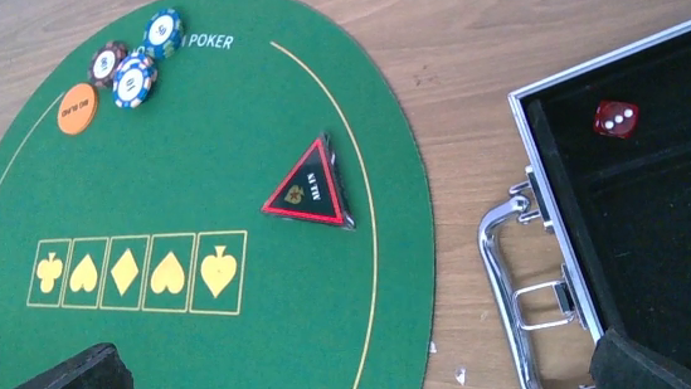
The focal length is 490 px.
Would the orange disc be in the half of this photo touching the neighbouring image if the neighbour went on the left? yes
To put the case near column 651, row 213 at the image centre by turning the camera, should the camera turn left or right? right
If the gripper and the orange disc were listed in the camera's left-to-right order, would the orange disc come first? yes
